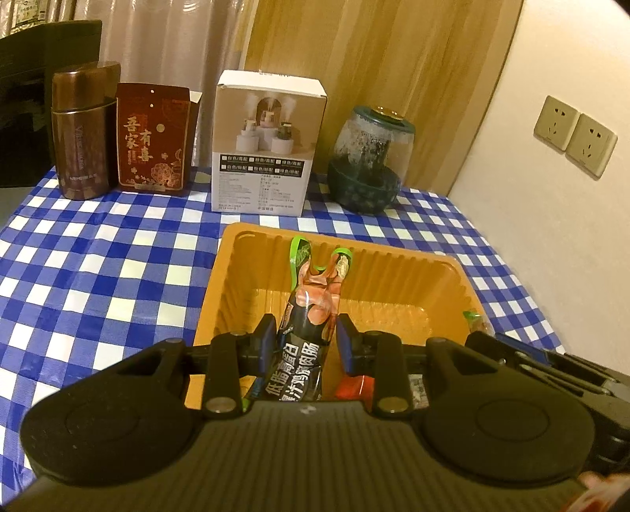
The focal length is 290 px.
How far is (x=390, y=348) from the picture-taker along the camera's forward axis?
9.0cm

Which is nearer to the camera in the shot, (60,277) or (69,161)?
(60,277)

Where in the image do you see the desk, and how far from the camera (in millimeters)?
[98,255], 286 millimeters

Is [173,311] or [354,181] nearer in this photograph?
[173,311]

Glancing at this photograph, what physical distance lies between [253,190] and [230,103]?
0.416ft

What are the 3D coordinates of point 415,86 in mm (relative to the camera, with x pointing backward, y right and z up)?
(-465, 205, 306)

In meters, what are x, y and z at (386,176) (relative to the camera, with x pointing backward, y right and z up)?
(-0.439, 0.124, 0.113)

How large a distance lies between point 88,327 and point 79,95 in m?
0.30

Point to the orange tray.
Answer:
(397, 271)

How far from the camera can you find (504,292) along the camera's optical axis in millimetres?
418

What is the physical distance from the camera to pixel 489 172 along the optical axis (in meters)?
0.54

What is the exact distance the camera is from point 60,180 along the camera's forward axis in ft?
1.05

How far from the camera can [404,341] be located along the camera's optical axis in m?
0.30

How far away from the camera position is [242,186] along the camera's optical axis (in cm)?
39.1

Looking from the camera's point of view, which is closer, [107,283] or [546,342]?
[107,283]

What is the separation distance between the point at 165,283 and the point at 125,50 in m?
1.26

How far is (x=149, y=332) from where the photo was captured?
0.791ft

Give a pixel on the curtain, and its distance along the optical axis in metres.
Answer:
(354,78), 0.441 metres

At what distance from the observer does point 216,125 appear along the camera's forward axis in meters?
0.33

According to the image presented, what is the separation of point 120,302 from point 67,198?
24.1 cm
